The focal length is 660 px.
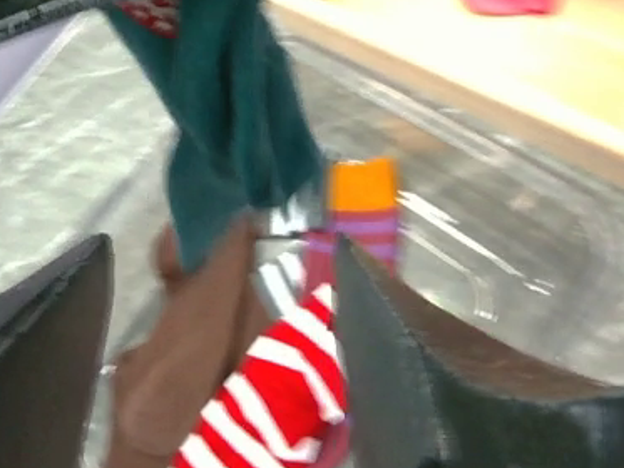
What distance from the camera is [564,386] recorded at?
70mm

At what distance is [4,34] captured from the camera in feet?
0.374

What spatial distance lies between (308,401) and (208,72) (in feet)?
1.145

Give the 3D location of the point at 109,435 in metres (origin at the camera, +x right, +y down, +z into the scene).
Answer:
(-0.160, 0.158, 0.518)

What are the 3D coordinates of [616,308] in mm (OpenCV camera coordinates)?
(198, 47, 457)

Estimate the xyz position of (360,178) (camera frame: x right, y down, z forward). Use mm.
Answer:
(37, -45, 523)

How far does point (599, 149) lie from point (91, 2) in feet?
1.354

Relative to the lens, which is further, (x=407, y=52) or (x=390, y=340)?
(x=407, y=52)

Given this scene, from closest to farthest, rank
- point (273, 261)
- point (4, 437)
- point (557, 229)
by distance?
point (4, 437) < point (557, 229) < point (273, 261)

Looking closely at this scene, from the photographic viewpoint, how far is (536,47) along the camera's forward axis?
52.9 cm

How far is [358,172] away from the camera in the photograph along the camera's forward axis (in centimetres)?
52.5

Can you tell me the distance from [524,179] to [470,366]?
1.467 feet

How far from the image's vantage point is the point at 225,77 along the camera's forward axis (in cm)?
13.6

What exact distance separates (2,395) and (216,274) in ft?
1.445

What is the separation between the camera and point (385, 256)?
0.501 m

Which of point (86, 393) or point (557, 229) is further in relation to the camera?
point (557, 229)

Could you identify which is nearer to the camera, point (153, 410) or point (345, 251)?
point (345, 251)

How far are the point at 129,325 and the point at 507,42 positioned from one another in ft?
1.281

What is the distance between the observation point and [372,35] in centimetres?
52.0

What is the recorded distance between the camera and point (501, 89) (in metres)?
0.474

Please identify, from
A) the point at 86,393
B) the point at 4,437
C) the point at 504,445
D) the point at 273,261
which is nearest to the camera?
the point at 504,445

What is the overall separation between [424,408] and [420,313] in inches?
1.02

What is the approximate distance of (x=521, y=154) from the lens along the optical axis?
50.9cm
